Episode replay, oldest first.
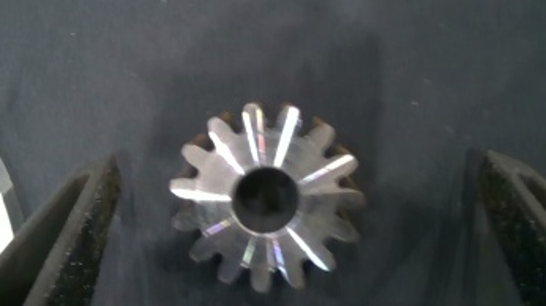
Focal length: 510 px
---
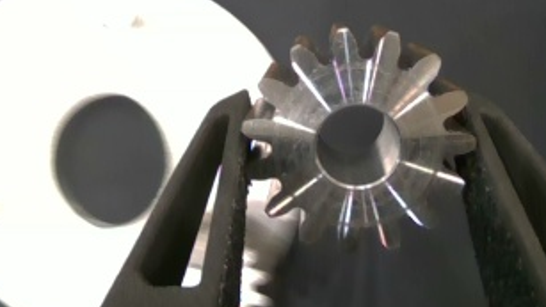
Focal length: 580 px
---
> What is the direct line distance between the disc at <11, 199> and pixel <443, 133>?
about 17.4 centimetres
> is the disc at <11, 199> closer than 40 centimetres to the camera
yes
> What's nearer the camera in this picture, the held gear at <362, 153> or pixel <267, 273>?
the held gear at <362, 153>
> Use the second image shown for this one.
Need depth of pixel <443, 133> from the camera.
about 10.1 centimetres
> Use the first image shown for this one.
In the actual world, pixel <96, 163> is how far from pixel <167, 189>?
about 2.3 centimetres
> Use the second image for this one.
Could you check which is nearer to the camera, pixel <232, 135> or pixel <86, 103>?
pixel <232, 135>
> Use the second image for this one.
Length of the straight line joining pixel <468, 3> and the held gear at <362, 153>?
about 11.1 centimetres
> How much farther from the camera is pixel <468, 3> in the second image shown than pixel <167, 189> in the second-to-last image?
5.9 centimetres
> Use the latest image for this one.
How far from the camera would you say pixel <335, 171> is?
about 10.7 centimetres
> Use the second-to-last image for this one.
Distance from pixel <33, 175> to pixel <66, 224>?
about 4.6 centimetres
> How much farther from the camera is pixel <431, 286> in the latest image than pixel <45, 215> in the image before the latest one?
11.0 centimetres
